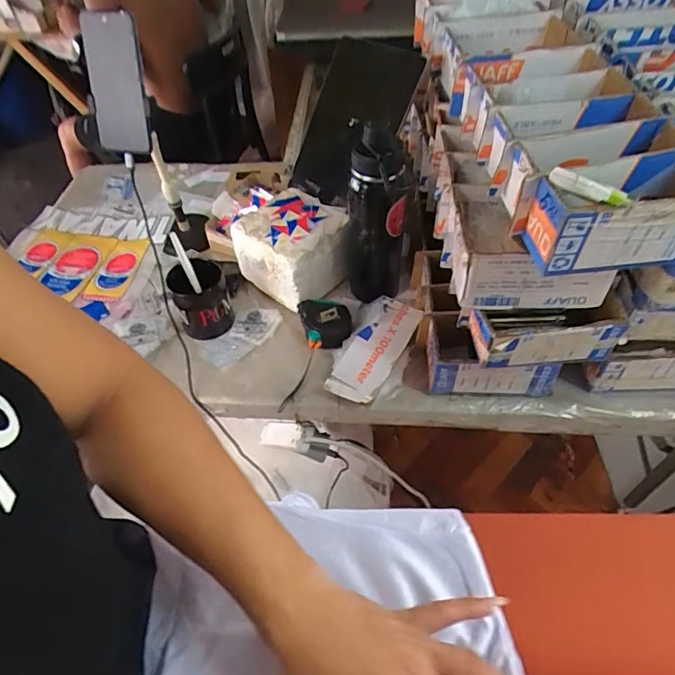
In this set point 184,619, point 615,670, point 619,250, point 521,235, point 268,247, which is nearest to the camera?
point 615,670

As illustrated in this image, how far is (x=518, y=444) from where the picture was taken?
146.1 centimetres

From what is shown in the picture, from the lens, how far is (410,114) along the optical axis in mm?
867

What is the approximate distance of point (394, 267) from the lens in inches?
32.11

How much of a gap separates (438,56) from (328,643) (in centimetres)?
73.4

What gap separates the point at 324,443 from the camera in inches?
29.89

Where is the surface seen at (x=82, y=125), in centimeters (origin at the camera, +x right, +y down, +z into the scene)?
(-95.0, -78.8, 178.3)

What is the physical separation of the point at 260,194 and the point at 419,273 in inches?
12.10

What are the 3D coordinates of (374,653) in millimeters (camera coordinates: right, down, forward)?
(23, 194, 305)

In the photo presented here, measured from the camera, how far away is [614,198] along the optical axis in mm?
408

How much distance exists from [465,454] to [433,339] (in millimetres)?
952

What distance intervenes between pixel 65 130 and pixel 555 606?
6.995 ft

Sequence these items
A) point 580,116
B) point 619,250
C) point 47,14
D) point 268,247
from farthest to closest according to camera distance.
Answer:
point 47,14, point 268,247, point 580,116, point 619,250

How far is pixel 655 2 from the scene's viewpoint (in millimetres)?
721

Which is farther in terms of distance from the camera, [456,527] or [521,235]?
[521,235]

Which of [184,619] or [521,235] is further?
[521,235]

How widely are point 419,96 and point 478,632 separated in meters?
0.839

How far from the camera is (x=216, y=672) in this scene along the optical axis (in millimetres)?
363

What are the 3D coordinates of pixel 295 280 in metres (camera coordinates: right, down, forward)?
(-0.063, -0.085, 0.718)

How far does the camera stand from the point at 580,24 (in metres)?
0.668

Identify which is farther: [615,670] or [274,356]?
[274,356]

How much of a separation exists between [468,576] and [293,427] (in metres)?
0.399

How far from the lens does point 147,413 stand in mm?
339
